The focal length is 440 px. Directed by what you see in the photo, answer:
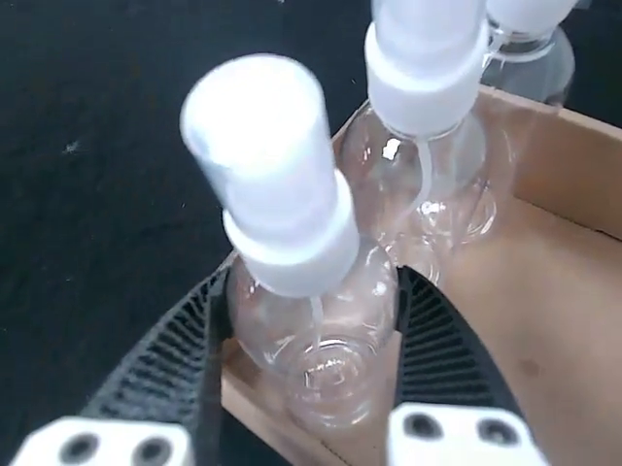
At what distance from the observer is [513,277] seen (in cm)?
18.8

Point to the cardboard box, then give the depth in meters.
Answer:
(573, 175), 0.173 meters

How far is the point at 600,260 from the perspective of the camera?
0.185 meters

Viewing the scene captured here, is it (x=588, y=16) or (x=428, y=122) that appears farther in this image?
(x=588, y=16)

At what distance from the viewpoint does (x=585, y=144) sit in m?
0.162

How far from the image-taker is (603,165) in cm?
16.3

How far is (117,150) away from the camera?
0.252 metres

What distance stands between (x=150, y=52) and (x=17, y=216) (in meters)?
0.131

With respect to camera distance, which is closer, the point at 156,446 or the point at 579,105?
the point at 156,446

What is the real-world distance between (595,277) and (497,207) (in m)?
0.047

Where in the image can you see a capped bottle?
(311, 335)

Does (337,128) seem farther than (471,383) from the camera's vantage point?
Yes

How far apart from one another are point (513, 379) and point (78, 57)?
316 millimetres

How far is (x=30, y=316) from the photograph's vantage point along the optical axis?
0.209 m

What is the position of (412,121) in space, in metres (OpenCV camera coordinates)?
(0.022, -0.022, 0.093)

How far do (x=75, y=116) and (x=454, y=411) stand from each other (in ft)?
0.895

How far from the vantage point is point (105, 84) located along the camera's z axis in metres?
0.281

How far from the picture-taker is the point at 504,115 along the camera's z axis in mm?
142

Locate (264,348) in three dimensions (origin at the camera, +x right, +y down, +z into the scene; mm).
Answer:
(-10, 29, 107)
